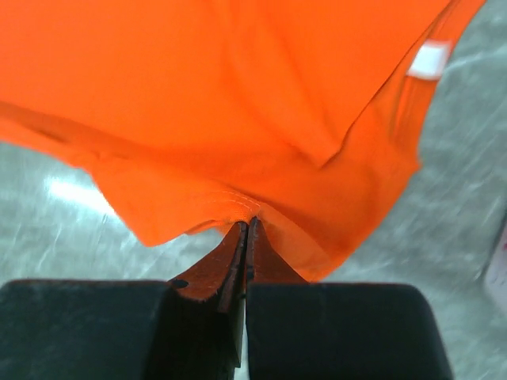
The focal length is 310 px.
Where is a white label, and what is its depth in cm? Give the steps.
Location: (432, 57)
Edges: (422, 78), (437, 41)
Size in the image = √((437 - 422)² + (78 - 41)²) = 40 px
True size ≈ 3.2 cm
Distance from the camera = focal length × true size / size in the image = 310 × 3.2 / 40 = 24.8 cm
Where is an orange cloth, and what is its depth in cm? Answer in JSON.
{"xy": [208, 114], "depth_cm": 25.4}
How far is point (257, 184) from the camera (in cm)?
26.2
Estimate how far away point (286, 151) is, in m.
0.259
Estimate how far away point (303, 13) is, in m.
0.248
